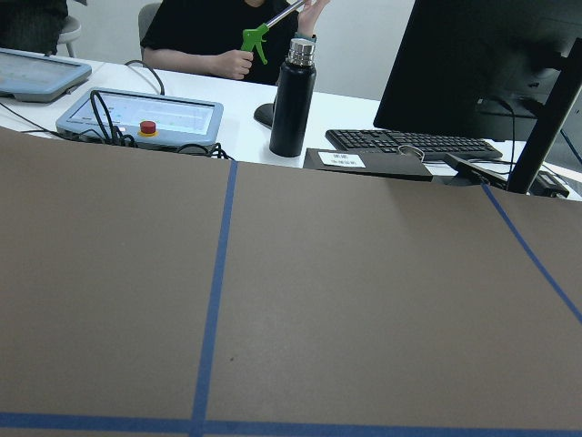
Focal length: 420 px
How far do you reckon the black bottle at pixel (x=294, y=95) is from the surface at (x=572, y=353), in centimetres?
60.6 centimetres

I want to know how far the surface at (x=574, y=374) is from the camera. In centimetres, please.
39.2 centimetres

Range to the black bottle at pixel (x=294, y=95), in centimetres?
80.9 centimetres

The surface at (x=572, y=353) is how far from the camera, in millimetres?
414 millimetres

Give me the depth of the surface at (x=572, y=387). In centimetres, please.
37.9 centimetres

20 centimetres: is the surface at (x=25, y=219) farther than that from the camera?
yes

